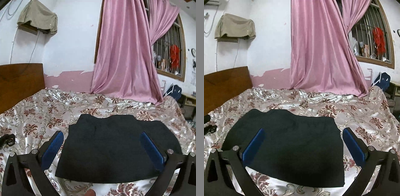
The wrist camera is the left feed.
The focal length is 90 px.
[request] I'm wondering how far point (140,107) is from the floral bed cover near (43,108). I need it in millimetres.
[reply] approximately 953 mm
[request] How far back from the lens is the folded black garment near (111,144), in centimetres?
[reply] approximately 29.5 cm
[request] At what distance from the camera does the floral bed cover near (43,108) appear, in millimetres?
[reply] approximately 727 mm
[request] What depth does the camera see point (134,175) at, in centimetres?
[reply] approximately 18.2 cm
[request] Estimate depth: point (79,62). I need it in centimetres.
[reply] approximately 118.6 cm
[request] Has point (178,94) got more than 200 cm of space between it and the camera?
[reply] no
